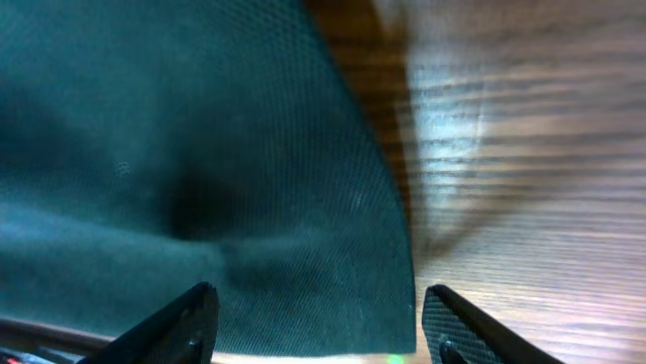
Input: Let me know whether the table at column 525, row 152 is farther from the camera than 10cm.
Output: No.
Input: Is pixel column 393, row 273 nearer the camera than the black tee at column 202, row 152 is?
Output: No.
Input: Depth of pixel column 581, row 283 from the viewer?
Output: 9.6cm.
